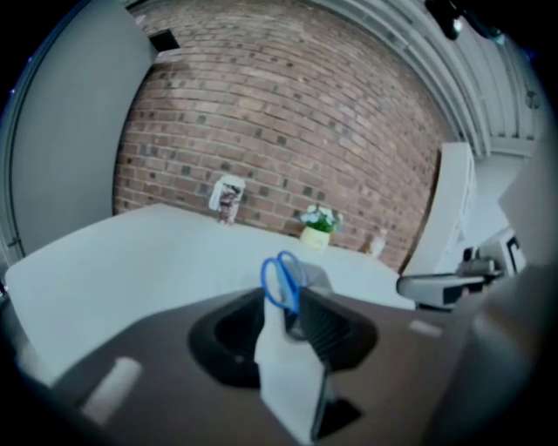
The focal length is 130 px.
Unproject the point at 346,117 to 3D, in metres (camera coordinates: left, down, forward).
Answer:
(-0.324, -0.521, 0.497)

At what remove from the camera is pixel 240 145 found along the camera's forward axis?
476 millimetres

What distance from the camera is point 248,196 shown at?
543 millimetres

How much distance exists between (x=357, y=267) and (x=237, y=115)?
0.79m

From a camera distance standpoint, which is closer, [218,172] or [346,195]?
[218,172]

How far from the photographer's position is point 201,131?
43.0 cm

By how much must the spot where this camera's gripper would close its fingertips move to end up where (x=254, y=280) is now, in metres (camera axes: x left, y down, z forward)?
(0.063, 0.067, 0.150)

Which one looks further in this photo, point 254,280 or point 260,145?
point 260,145

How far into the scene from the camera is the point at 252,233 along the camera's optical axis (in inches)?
19.53

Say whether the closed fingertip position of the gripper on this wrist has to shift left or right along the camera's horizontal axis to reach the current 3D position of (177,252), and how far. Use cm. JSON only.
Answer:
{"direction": "left", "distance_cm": 24.0}

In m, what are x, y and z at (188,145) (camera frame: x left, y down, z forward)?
(0.382, -0.328, 0.435)

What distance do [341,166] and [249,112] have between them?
475 millimetres

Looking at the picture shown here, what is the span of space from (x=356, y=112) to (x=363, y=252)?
80.5 cm

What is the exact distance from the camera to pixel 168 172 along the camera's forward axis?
449mm

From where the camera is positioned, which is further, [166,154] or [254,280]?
[166,154]

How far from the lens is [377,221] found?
699 millimetres

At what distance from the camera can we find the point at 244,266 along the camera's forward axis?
0.29m

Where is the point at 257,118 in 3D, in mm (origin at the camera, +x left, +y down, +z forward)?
(93, -435, 452)

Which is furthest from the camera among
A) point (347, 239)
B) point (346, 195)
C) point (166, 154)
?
point (347, 239)

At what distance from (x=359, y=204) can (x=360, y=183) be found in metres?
0.11

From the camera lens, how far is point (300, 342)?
10.6 centimetres

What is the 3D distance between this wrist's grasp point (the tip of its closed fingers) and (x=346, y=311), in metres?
0.06

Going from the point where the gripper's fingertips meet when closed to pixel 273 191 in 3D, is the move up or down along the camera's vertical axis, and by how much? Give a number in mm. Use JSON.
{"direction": "up", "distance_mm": 191}

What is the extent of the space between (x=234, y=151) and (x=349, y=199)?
58.6 centimetres

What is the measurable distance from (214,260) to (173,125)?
60.7cm

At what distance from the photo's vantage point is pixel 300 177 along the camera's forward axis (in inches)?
21.83

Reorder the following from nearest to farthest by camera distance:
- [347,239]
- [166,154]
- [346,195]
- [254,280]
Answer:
[254,280], [166,154], [346,195], [347,239]
